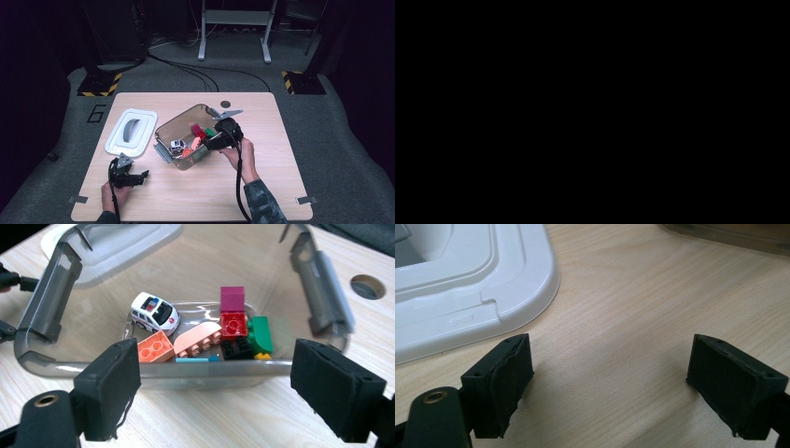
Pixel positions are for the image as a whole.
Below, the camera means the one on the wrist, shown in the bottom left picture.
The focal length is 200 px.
Determine the distance from the toy car at (154, 312) to the point at (139, 411).
0.124 m
How far is it from the point at (361, 435) over to the point at (234, 435)?
0.181 m
Looking at this photo, what's the depth of the toy car at (154, 312)?
0.259 m
Out of the point at (77, 391) and the point at (139, 411), which is closer in?
the point at (77, 391)
Is the point at (335, 397) nearer to the camera than the point at (149, 344), or the other way round?
the point at (335, 397)
